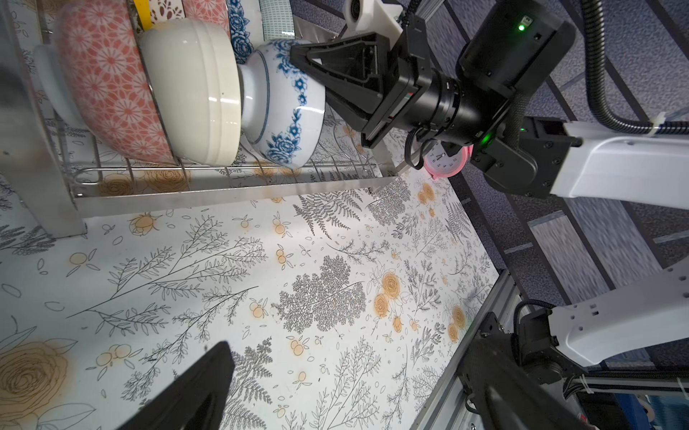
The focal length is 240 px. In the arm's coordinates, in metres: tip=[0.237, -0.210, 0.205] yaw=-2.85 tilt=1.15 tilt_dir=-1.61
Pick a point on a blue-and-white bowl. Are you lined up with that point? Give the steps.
Blue-and-white bowl: at (283, 111)
Spot straight below the gripper: (228, 368)
Error right in the image ≈ -0.032 m, after correcting for the viewing angle (in raw pixels, the point is right of the landing spot)
Error up in the image ≈ 0.164 m
Image right, in the arm's axes = (cos(yaw), sin(yaw)) = (cos(-2.85), sin(-2.85)) = (-0.958, -0.287)
Image up, in the arm's axes = (-sin(yaw), cos(yaw)) = (0.287, -0.958)
Move = error right × image right + error up × image up = -0.032 × (-0.958, -0.287) + 0.164 × (0.287, -0.958) = (0.078, -0.148) m
New position = tip + move = (0.237, -0.210) + (0.078, -0.148) = (0.315, -0.358) m
Distance to move = √(0.078² + (-0.148)²) = 0.167 m
Lined up (within 0.02 m)? 0.167 ≥ 0.02, so no
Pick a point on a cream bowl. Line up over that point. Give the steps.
Cream bowl: at (193, 92)
Spot straight below the gripper: (228, 368)
Error right in the image ≈ -0.092 m
Error up in the image ≈ 0.153 m
Image right, in the arm's axes = (cos(yaw), sin(yaw)) = (cos(-2.85), sin(-2.85)) = (-0.958, -0.287)
Image up, in the arm's axes = (-sin(yaw), cos(yaw)) = (0.287, -0.958)
Move = error right × image right + error up × image up = -0.092 × (-0.958, -0.287) + 0.153 × (0.287, -0.958) = (0.132, -0.120) m
New position = tip + move = (0.237, -0.210) + (0.132, -0.120) = (0.369, -0.330) m
Distance to move = √(0.132² + (-0.120)²) = 0.178 m
Lined up before moving (within 0.02 m)? 0.178 ≥ 0.02, so no
